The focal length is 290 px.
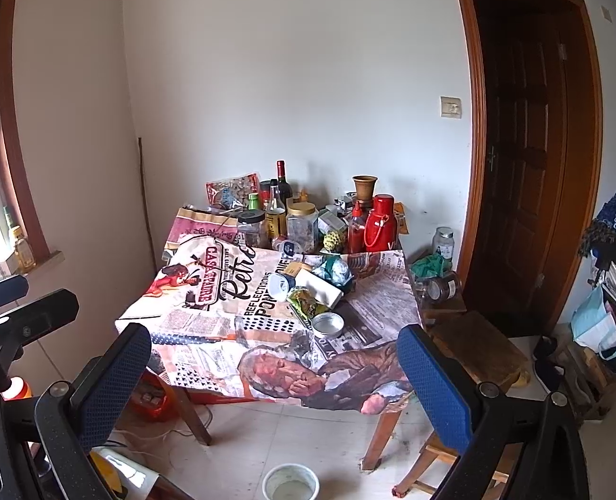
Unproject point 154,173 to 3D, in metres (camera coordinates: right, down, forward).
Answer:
(-0.743, -0.380, 1.249)

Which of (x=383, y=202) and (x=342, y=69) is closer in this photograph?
(x=383, y=202)

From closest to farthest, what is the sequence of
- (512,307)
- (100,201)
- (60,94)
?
(60,94) → (100,201) → (512,307)

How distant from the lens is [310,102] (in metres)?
1.046

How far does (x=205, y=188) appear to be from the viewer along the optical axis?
125.9 cm

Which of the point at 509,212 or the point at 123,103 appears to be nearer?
the point at 123,103

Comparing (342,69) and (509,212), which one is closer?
(342,69)

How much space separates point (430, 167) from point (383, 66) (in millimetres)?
444

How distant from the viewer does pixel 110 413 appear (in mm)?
65

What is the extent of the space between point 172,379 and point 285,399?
329 mm

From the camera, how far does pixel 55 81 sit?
63.7 centimetres

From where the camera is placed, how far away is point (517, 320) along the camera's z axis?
1596mm

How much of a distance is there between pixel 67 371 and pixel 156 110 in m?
1.208

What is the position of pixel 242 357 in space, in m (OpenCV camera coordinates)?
(-0.138, 0.233, 0.591)

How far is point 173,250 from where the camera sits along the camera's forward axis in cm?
93.8

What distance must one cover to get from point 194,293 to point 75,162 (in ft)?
2.458

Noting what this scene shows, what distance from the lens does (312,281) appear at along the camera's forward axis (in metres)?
0.752

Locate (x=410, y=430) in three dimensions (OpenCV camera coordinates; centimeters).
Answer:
(46.7, 76.9, 103.2)

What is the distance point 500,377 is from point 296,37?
1.414m

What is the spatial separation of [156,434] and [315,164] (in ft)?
4.525

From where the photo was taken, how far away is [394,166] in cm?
111.6

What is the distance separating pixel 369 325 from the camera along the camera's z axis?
636 millimetres

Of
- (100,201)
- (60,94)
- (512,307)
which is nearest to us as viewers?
(60,94)
